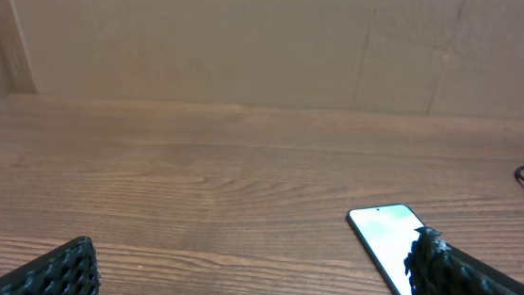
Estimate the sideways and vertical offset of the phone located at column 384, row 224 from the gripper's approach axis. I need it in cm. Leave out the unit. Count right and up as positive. 15.1, -14.8
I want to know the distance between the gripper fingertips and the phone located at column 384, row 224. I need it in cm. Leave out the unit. 28.0
